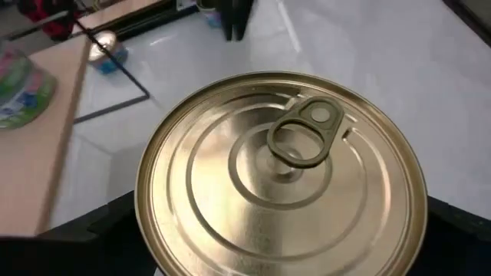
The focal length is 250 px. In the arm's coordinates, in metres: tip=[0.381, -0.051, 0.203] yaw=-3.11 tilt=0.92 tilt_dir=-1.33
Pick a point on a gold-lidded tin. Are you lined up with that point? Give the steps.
Gold-lidded tin: pixel (244, 215)
Going straight down, the gripper lands at: (270, 183)
Gap right in the picture ≈ -0.003 m
Gap up in the picture ≈ -0.022 m
Picture right, in the arm's axes = (cos(yaw), sin(yaw)) = (cos(-3.11), sin(-3.11)) = (-1.000, -0.032)
Picture up, in the arm's axes = (-sin(yaw), cos(yaw)) = (0.032, -1.000)
Move = gap right · picture right + gap up · picture up = -0.003 · (-1.000, -0.032) + (-0.022) · (0.032, -1.000) = (0.002, 0.022) m
Goal = tip + move = (0.381, -0.051) + (0.002, 0.022) = (0.383, -0.029) m
Distance to move = √(0.002² + 0.022²) = 0.022 m
Lined up (within 0.02 m)? 0.022 ≥ 0.02, so no
